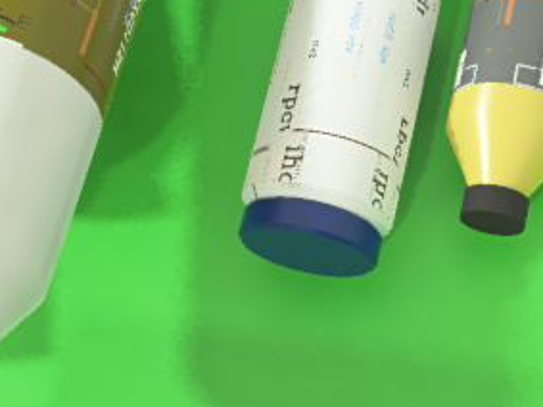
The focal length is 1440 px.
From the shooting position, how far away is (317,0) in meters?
0.651

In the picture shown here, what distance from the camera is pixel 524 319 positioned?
653mm

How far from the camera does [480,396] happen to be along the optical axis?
643 mm

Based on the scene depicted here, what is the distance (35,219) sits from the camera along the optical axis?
1.819 feet

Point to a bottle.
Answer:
(520, 70)

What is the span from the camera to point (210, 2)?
73.1cm

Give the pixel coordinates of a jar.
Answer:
(340, 112)
